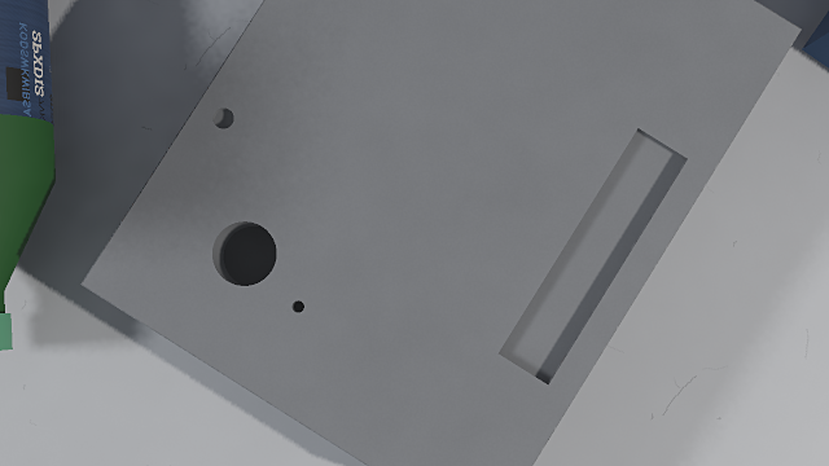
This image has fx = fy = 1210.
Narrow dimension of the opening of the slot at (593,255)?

2.0 cm

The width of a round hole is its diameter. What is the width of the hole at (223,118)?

0.7 cm

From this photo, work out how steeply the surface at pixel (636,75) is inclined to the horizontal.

0°

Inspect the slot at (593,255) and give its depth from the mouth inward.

0.4 cm

